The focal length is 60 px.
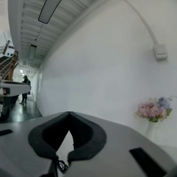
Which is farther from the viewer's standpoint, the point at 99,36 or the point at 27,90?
the point at 99,36

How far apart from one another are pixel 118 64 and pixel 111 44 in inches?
8.30

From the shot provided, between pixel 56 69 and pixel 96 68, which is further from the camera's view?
pixel 56 69

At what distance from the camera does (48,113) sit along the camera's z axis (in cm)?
145.2

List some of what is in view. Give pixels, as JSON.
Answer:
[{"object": "cord", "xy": [59, 165]}]

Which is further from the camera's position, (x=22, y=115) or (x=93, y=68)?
(x=22, y=115)

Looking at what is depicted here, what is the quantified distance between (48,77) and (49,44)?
1255 mm

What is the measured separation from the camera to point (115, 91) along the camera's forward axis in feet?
1.647

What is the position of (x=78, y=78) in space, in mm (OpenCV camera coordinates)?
(-119, -122, 772)

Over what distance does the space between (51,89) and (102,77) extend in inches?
50.95

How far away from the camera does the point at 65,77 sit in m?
0.977

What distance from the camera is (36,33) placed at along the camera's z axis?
101.7 centimetres

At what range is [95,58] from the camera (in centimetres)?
63.0

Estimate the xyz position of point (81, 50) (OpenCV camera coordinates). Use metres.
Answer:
(-0.071, -0.512, 0.760)

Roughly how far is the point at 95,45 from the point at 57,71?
951 mm

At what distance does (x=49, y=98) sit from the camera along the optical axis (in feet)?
4.764

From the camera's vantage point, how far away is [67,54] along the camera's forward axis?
985 millimetres

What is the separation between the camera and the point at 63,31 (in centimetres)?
121.6
